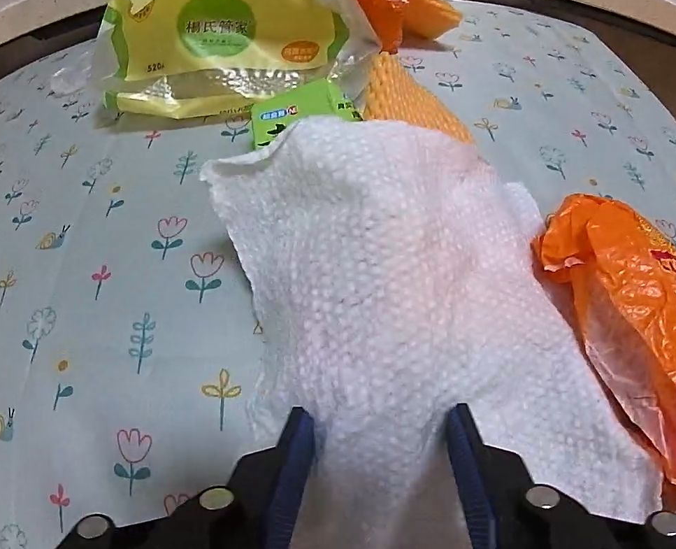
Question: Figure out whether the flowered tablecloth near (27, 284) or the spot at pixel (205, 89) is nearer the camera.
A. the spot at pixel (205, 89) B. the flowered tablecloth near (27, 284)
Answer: B.

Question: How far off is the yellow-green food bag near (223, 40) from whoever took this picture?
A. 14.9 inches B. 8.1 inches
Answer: B.

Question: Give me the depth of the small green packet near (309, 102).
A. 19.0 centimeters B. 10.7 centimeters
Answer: A.

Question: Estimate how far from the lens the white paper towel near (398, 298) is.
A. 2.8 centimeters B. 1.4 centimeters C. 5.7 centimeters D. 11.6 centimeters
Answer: D.

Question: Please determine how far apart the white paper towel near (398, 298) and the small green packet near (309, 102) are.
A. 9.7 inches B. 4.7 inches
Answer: B.

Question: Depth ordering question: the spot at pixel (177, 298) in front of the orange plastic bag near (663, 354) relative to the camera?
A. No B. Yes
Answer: A.

